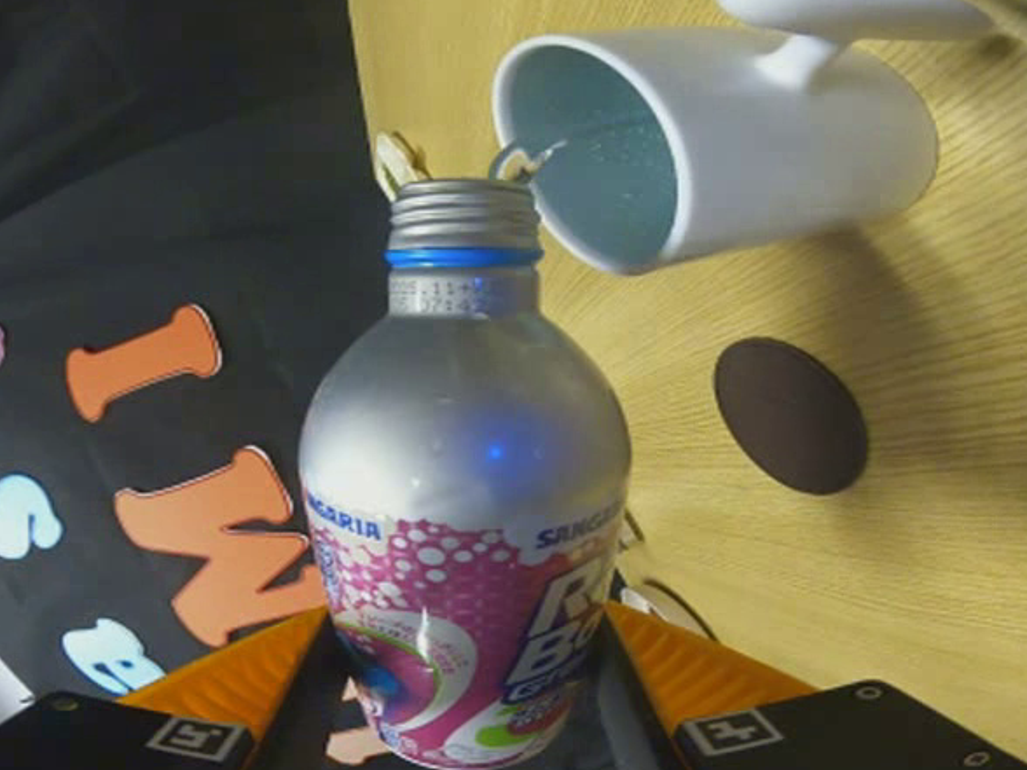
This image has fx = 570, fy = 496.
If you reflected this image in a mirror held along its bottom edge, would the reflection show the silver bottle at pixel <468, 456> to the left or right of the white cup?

left

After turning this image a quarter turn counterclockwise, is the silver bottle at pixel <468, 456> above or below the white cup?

below

